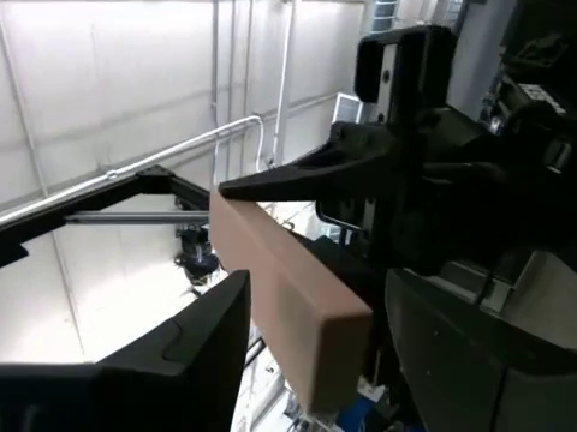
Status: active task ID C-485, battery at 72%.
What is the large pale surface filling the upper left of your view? It is a white wall with pipes running along it.
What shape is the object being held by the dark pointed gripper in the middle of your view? A rectangular block
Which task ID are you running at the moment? The active task ID is C-485.
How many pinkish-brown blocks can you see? One
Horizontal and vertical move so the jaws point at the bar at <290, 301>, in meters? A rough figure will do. Left by 0.01 meters, down by 0.01 meters
